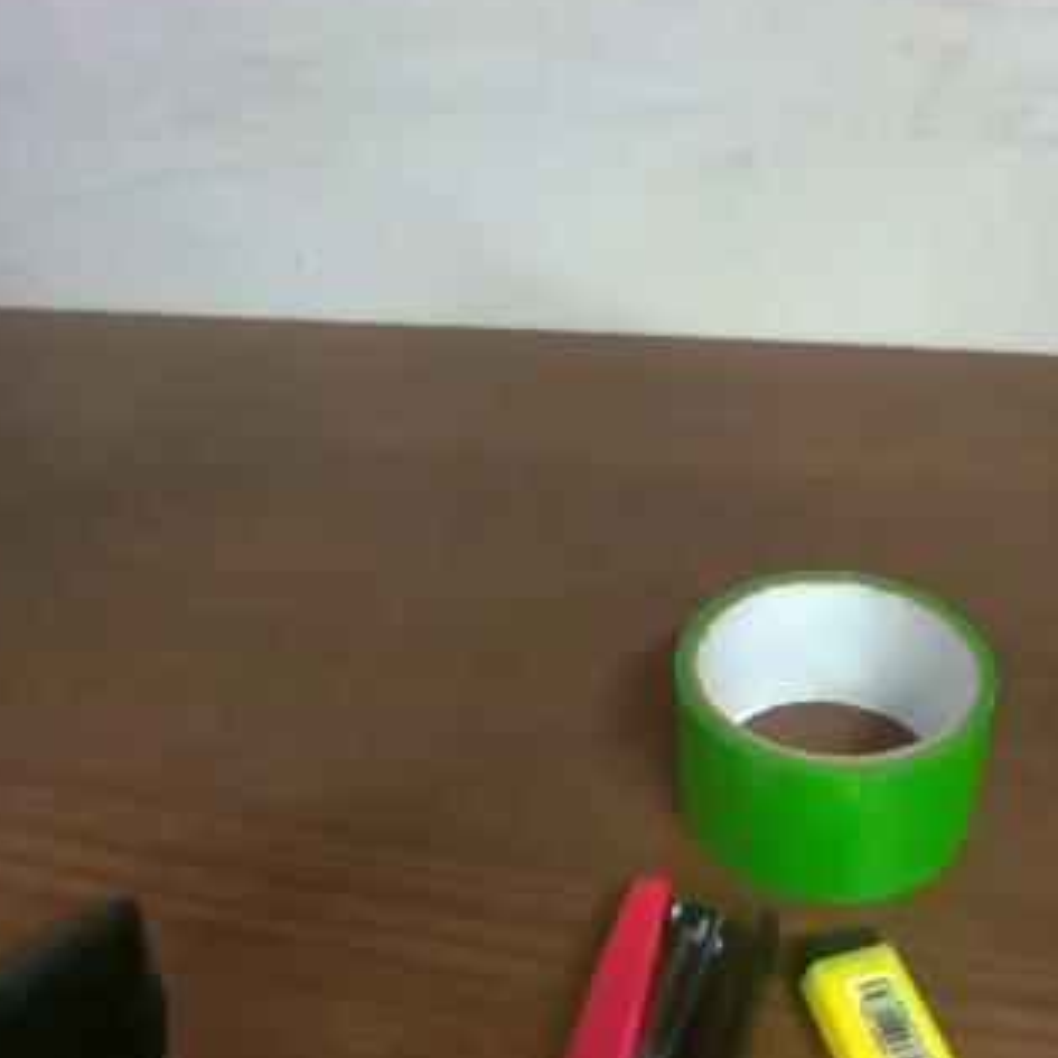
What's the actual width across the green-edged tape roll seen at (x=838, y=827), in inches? Best guess: 3.2 in.
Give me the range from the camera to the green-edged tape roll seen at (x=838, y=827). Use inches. About 11.0 in.
